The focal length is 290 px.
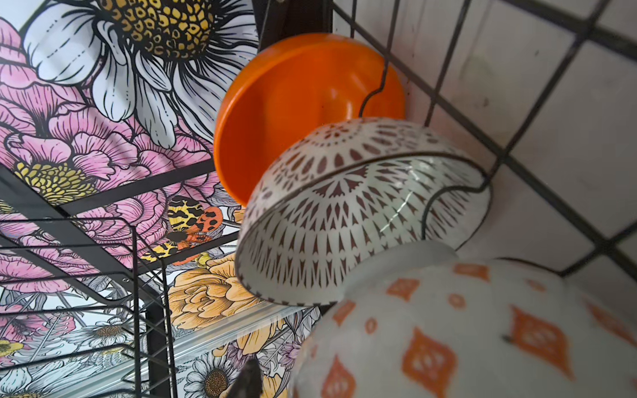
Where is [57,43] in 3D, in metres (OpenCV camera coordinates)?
(-0.193, -0.108, 0.208)

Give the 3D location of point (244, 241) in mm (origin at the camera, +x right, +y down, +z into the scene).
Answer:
(-29, 16, 111)

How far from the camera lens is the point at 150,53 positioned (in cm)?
23.8

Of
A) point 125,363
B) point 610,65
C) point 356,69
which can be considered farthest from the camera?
point 125,363

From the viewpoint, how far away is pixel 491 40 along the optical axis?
10.2 cm

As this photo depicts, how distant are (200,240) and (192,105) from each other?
0.222 metres

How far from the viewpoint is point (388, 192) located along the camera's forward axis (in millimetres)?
167

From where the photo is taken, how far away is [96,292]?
1.375 ft

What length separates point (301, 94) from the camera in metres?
0.167

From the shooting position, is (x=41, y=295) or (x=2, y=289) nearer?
(x=2, y=289)

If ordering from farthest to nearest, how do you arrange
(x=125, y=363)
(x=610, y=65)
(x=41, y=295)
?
(x=125, y=363) > (x=41, y=295) > (x=610, y=65)

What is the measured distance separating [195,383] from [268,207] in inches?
27.77

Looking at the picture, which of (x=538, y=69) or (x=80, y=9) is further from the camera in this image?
(x=80, y=9)

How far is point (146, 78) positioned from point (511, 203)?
28.1cm

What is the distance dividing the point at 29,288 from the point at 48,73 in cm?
30.6

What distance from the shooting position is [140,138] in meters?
0.283

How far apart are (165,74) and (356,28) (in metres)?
0.180

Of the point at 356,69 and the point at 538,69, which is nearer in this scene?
the point at 538,69

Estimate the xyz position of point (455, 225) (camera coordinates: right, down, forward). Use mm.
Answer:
(68, 13, 147)

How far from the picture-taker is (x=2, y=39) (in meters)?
0.194

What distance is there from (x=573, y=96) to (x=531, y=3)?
2.7cm

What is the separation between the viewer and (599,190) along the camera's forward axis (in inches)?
3.41

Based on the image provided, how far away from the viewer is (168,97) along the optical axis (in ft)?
0.877
